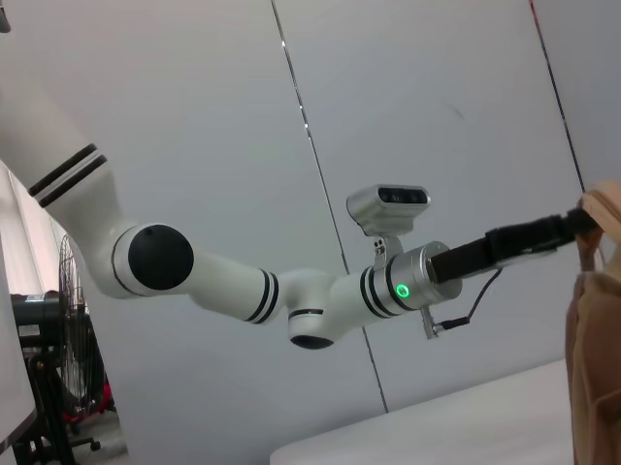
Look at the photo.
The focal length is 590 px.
sensor-to-pixel x=343, y=138 distance	36.6 inches
farther of pixel x=451, y=26 and pixel x=555, y=393	pixel x=451, y=26
depth of pixel x=50, y=16	34.7 inches
camera range to pixel x=197, y=92	35.6 inches
depth at pixel x=539, y=300	37.5 inches
pixel x=236, y=125 z-depth	35.9 inches
point-to-point distance pixel x=236, y=125–pixel x=197, y=92	3.0 inches
